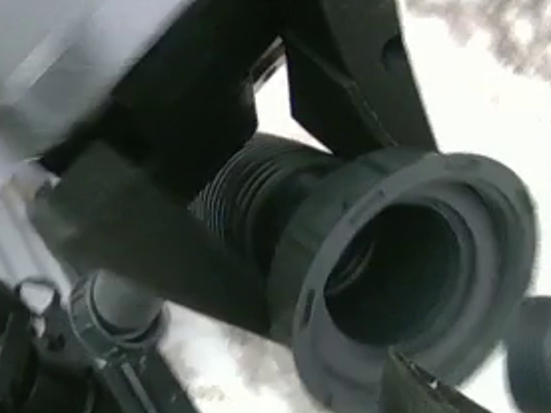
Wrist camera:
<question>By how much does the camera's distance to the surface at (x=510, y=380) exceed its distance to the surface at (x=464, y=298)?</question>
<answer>162 millimeters</answer>
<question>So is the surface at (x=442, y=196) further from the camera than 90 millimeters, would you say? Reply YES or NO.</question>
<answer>YES</answer>
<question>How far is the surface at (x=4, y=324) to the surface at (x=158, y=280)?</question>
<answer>349 millimeters</answer>
